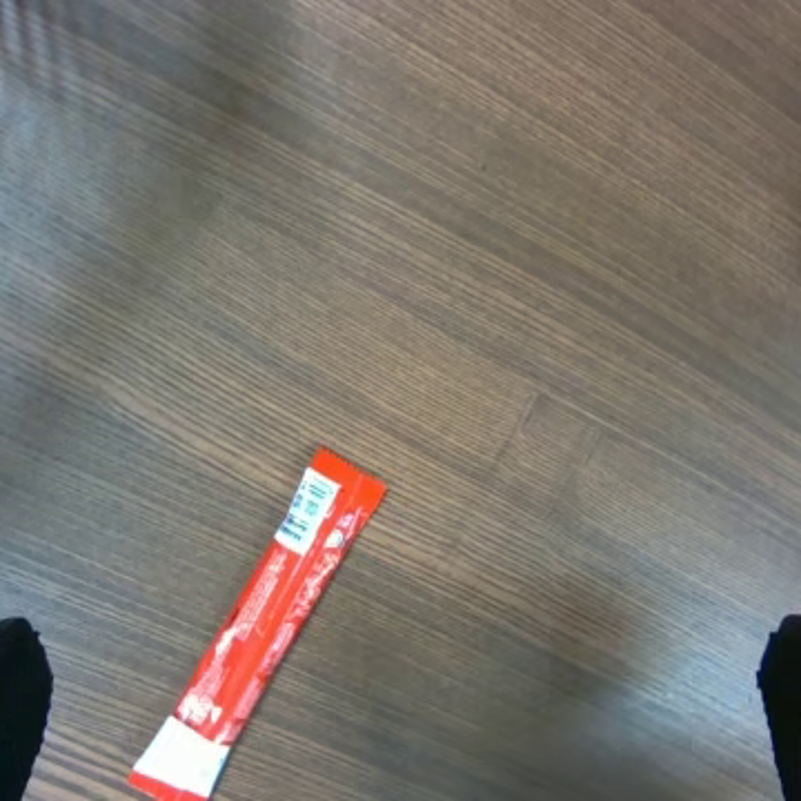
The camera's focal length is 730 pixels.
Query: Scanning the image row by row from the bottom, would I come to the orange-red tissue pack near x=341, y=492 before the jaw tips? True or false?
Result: false
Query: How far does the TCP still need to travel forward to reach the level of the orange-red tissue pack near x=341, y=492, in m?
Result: 0.194 m
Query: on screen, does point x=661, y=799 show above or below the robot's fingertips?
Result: below
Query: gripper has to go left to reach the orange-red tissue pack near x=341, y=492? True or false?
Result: true
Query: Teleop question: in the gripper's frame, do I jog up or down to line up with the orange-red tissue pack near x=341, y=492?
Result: down
